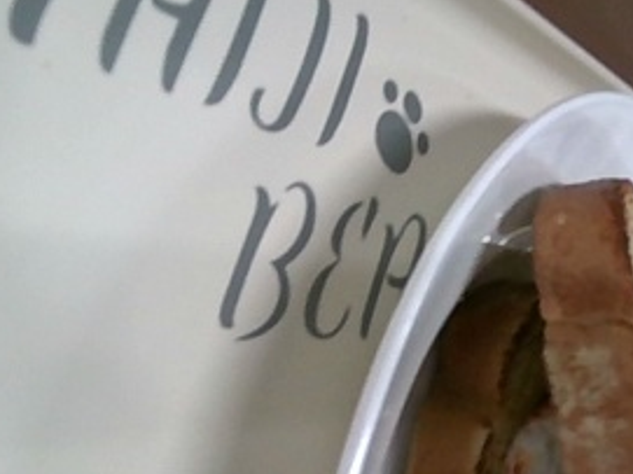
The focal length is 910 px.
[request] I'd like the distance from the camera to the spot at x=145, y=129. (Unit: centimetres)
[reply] 15.0 cm.
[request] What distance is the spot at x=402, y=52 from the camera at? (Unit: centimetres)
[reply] 20.0 cm.
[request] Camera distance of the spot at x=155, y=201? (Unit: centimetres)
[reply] 15.2 cm.
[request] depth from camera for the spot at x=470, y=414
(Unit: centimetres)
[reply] 17.1 cm.
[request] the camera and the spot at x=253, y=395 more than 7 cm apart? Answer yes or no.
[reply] Yes.
